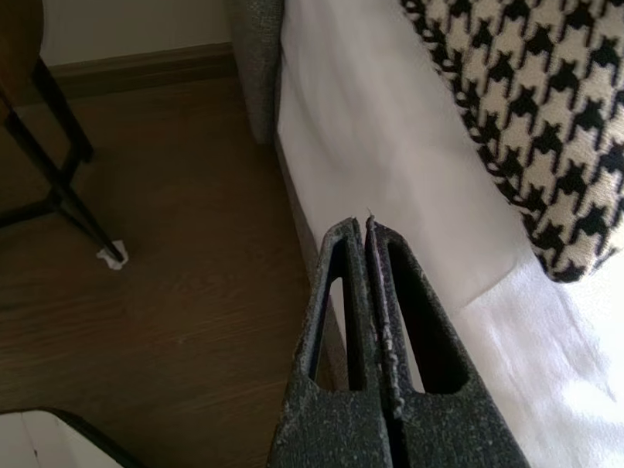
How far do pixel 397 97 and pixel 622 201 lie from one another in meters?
0.164

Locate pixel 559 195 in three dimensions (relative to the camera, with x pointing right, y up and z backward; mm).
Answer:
(104, 16, -209)

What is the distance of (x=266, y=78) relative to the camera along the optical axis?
0.661 meters

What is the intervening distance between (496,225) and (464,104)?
0.078m

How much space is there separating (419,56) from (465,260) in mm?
132

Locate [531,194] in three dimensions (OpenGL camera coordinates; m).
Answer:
(0.097, 0.017, -0.221)

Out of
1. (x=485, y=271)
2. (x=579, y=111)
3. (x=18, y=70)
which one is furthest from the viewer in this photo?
(x=18, y=70)

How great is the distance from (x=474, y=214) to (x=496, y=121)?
0.256 feet

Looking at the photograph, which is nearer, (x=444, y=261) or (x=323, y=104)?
(x=444, y=261)

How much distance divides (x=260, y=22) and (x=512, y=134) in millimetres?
413

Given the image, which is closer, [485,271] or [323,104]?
[485,271]

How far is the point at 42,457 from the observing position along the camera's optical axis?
0.536 meters

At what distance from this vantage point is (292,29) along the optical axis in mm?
514

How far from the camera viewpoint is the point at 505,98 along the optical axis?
218 mm

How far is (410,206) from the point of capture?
1.040ft

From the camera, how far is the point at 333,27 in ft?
1.269

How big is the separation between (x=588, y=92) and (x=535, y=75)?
0.022m

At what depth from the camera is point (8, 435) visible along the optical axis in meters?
0.543

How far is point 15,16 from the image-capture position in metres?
0.432

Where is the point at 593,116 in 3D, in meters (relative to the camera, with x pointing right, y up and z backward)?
(0.110, 0.046, -0.196)

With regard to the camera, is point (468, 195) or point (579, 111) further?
point (468, 195)

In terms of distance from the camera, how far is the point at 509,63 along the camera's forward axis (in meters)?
0.215

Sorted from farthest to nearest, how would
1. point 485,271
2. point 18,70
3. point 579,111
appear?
point 18,70 > point 485,271 > point 579,111
